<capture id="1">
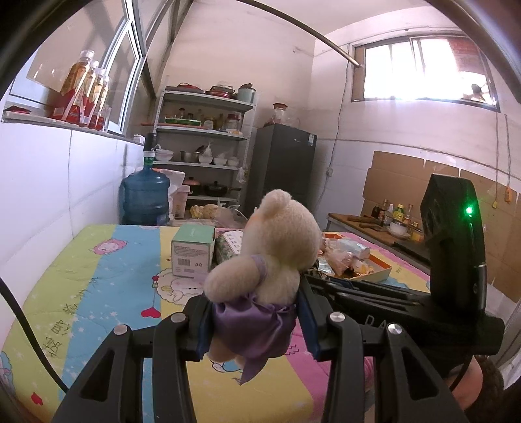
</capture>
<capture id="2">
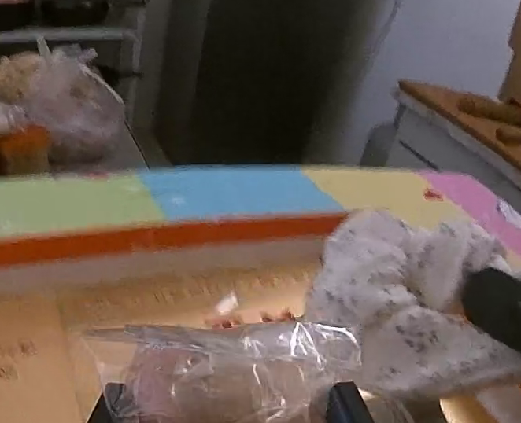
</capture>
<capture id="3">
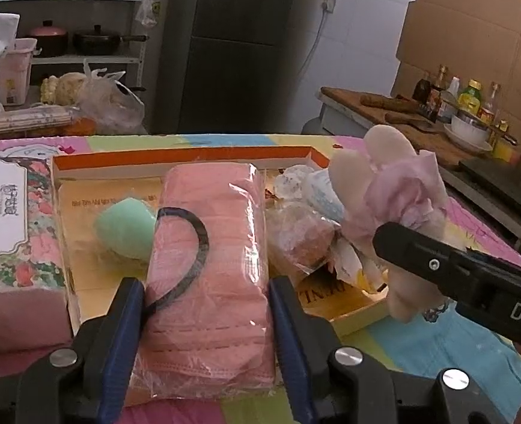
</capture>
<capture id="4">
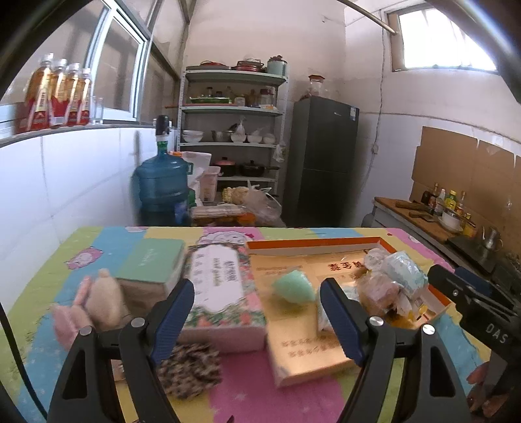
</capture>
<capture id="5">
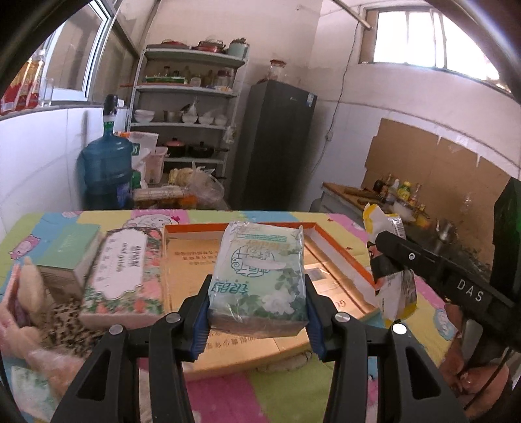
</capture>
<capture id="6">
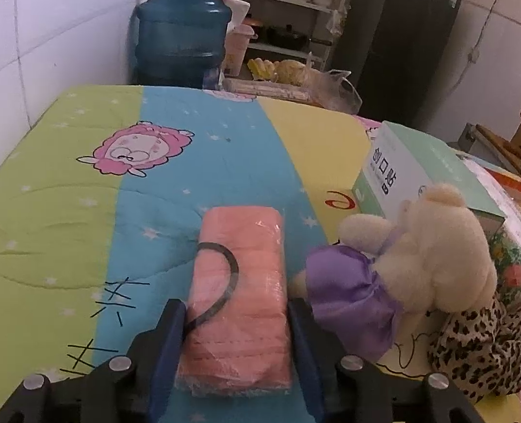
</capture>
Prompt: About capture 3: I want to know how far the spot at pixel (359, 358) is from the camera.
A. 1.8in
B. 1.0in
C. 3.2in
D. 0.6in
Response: C

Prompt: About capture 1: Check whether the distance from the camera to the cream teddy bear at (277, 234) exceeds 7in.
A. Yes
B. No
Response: B

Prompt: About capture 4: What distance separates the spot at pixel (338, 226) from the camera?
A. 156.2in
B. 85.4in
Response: B

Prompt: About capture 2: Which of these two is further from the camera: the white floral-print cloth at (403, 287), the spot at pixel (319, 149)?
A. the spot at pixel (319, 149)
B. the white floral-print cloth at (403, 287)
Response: A

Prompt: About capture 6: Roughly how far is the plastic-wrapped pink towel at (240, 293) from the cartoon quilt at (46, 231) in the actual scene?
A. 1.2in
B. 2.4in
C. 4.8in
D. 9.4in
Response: C

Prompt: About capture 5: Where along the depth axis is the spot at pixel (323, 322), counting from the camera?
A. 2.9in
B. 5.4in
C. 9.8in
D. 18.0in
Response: A

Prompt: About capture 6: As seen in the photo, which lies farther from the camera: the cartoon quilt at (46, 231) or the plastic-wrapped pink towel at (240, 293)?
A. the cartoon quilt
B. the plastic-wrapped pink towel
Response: A

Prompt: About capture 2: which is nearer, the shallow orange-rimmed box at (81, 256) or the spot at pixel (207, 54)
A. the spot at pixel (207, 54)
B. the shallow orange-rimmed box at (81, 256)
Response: B

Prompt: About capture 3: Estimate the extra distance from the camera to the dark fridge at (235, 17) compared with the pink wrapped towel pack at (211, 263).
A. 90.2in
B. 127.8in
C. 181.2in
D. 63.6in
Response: D

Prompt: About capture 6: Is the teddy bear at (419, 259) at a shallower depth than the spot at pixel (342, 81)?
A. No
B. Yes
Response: B

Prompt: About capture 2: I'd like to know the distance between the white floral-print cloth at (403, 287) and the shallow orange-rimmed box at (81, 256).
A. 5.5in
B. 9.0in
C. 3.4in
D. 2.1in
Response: A

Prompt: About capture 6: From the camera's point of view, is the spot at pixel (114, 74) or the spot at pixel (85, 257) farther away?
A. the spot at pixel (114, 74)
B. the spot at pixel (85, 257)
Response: A

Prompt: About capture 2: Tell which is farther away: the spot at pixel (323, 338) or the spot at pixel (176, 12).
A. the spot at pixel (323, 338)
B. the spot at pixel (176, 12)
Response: B

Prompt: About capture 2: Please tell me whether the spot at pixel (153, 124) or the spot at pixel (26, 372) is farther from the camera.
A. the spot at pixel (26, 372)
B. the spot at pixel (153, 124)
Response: B

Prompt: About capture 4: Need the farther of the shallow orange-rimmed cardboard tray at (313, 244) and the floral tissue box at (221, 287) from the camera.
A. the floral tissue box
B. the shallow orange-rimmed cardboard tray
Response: B

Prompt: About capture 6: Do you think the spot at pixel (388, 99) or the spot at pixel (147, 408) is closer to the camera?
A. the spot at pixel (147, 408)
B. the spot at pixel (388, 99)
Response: A

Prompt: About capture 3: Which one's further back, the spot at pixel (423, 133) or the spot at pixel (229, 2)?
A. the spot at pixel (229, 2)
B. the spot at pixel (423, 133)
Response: A

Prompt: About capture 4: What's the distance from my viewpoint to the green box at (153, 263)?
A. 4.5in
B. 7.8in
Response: B

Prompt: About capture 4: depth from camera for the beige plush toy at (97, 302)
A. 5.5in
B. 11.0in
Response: A

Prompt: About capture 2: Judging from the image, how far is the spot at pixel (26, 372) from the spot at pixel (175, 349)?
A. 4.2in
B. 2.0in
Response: A

